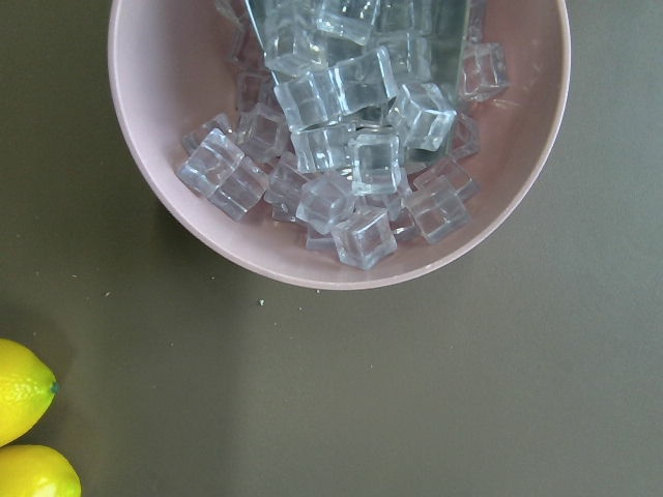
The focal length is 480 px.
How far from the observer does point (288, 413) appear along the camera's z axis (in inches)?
12.74

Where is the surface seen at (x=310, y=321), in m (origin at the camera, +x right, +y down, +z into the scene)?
(-0.015, 0.050, 0.318)

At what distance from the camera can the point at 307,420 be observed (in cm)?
32.5

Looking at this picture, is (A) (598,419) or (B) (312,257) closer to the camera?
(B) (312,257)

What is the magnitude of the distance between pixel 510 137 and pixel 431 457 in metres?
0.220

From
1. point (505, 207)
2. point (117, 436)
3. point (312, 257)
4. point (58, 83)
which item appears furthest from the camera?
point (117, 436)

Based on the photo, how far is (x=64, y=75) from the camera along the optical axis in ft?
0.979

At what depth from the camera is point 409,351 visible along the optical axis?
1.059 ft

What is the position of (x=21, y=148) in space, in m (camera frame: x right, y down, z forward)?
(-0.196, -0.062, 0.301)

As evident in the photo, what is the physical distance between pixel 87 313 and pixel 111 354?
0.103 ft

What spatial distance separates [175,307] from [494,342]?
0.214 metres

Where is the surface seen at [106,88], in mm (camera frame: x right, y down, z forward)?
(-142, -99, 300)

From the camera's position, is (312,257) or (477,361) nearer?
(312,257)

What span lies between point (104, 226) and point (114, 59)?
134mm

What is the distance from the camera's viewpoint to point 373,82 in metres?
0.215

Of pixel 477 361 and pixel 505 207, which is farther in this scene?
pixel 477 361

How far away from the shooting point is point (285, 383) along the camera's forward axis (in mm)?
322

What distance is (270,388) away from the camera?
322 mm

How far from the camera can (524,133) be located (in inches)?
9.27

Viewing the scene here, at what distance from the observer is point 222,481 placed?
1.071 ft

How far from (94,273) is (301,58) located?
197 millimetres

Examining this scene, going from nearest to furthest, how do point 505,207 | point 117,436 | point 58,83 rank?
point 505,207 → point 58,83 → point 117,436

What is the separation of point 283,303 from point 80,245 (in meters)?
0.135
